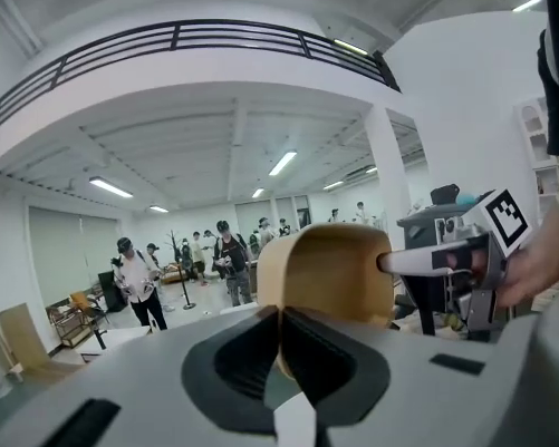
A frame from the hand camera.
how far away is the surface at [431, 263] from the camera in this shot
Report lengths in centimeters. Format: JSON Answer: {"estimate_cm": 13.1}
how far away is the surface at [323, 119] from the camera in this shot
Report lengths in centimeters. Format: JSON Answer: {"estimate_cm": 225.8}
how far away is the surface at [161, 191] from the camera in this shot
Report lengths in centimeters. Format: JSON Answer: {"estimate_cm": 378.6}
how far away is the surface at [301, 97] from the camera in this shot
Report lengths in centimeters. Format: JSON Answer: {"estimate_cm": 142.0}
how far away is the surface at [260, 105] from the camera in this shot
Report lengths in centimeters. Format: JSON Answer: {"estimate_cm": 172.9}
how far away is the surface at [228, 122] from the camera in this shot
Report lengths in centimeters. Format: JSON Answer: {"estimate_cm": 193.8}
